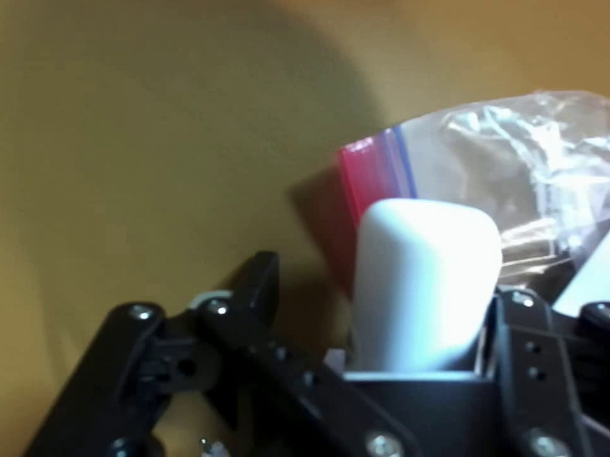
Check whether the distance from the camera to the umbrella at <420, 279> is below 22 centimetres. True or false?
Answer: True
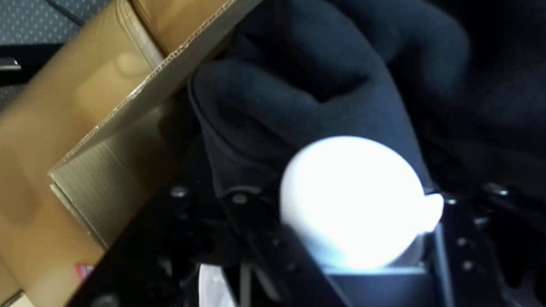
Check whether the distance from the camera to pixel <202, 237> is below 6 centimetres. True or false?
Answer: False
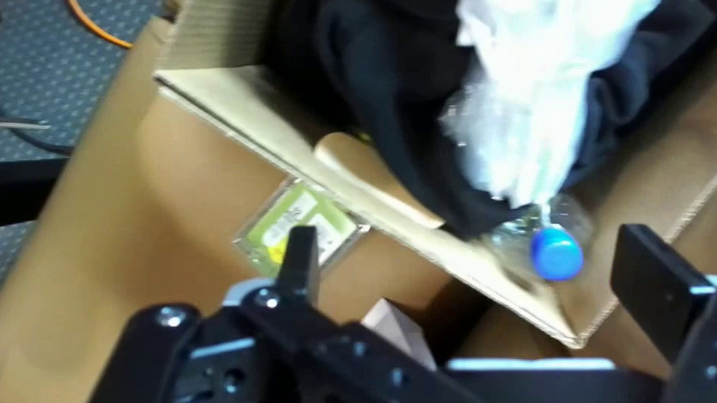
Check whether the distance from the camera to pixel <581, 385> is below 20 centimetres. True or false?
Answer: True
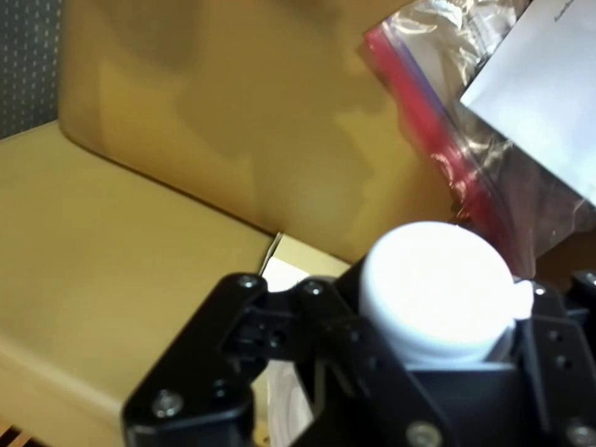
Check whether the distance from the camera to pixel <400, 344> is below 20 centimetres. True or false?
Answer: True
